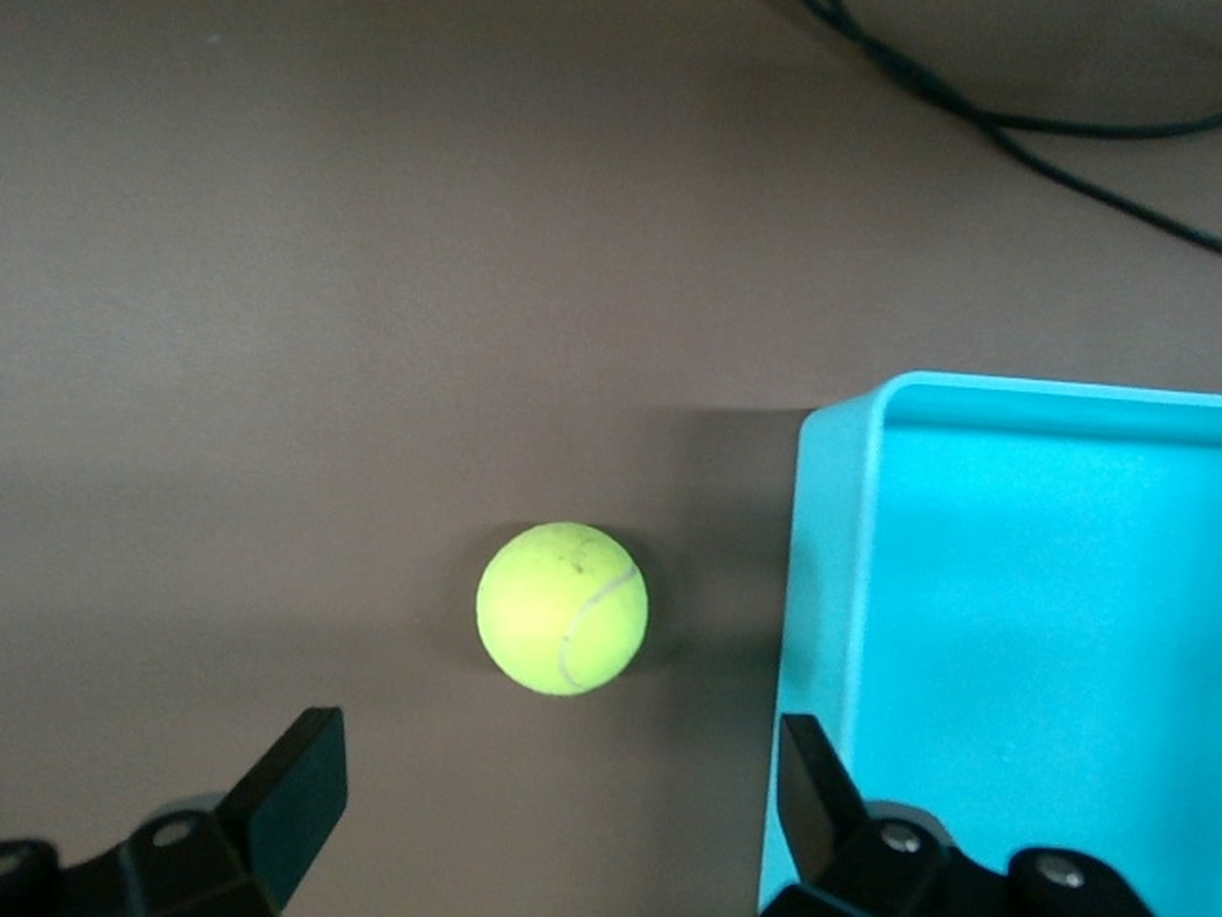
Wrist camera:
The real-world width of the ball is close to 6.4 centimetres.
